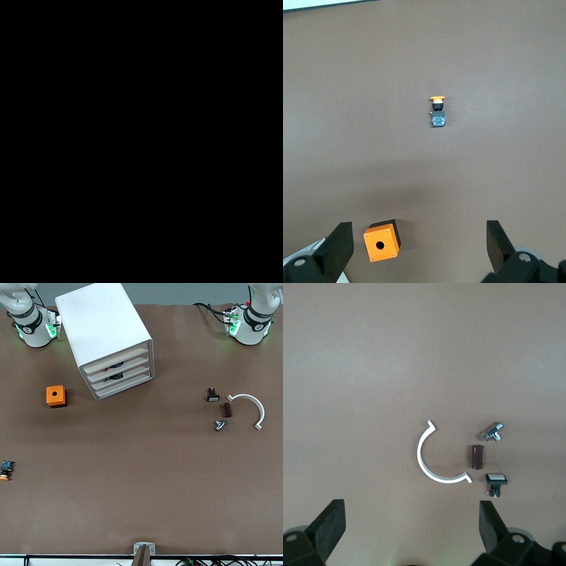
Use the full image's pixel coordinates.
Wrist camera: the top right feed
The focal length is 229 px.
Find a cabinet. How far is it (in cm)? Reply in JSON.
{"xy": [381, 239], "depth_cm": 57.6}
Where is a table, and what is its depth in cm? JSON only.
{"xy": [419, 230], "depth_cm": 63.9}
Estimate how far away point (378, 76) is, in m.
0.62
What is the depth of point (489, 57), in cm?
60.5
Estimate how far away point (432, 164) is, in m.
0.63
